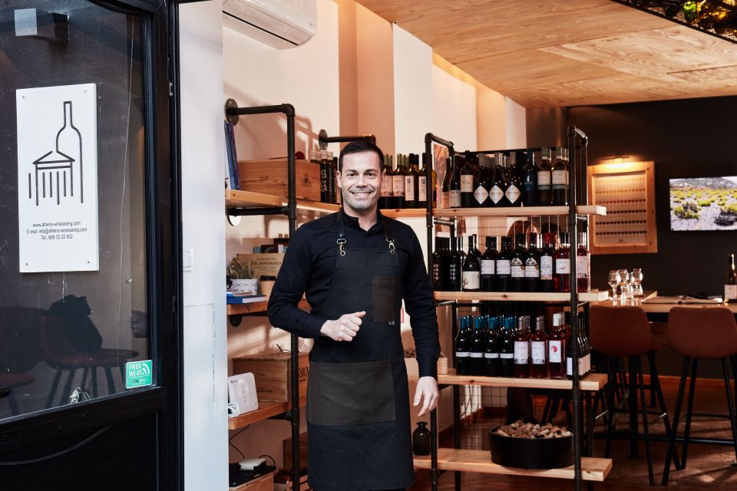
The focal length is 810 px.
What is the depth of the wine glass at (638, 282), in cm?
621.5
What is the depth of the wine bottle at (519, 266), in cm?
391.8
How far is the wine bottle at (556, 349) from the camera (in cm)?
386.5
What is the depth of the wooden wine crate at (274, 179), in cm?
368.0
